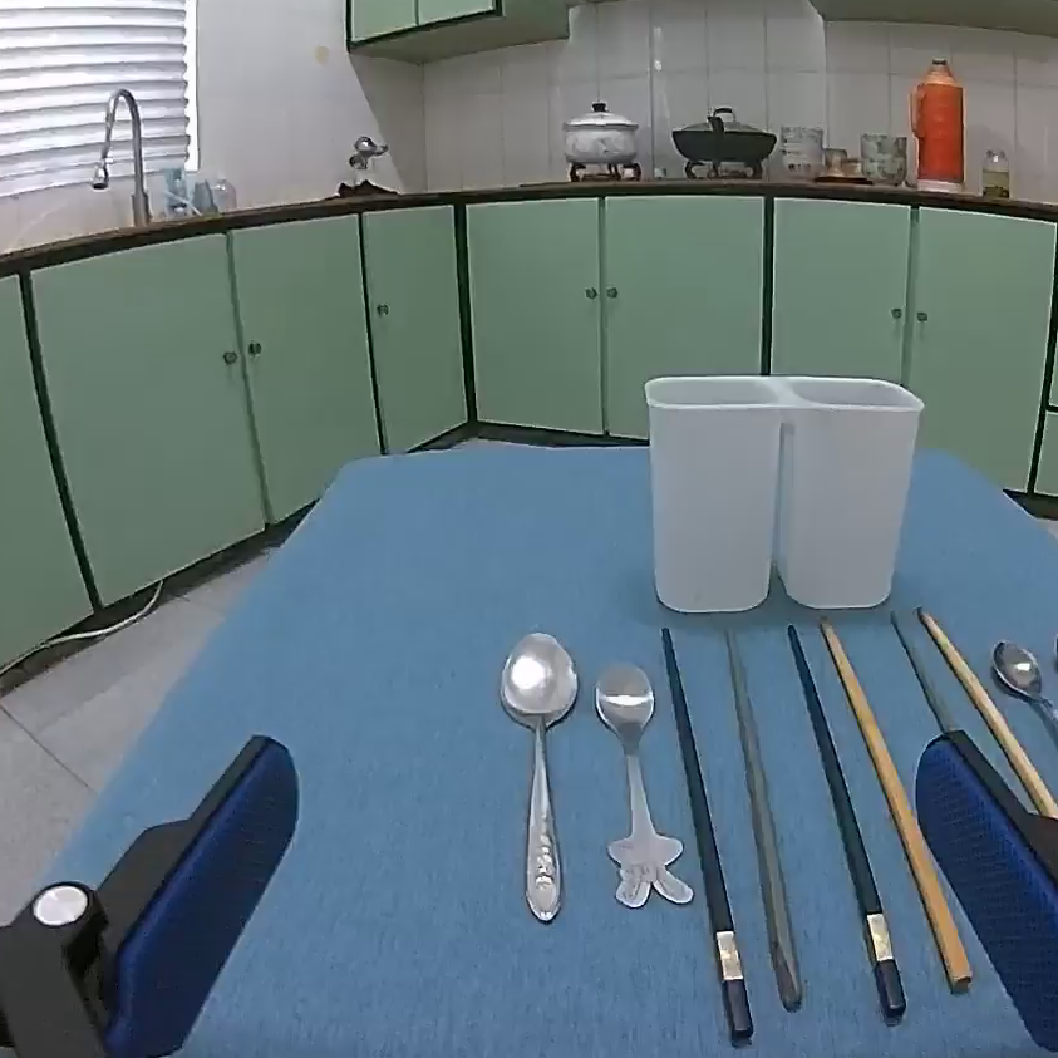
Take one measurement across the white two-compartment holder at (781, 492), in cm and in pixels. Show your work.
Real size ≈ 14.2 cm
Edges: (653, 494), (909, 494)
Size in the image = 909 - 653 = 256 px
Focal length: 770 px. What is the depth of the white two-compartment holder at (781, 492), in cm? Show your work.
Distance from the camera = focal length · real size / size in the image = 770 · 14.2 / 256 = 42.7 cm
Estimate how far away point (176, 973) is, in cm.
6.7
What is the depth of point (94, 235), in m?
1.145
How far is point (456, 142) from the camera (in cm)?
262.0
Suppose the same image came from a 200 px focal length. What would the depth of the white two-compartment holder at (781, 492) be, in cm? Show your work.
Distance from the camera = focal length · real size / size in the image = 200 · 14.2 / 256 = 11.1 cm
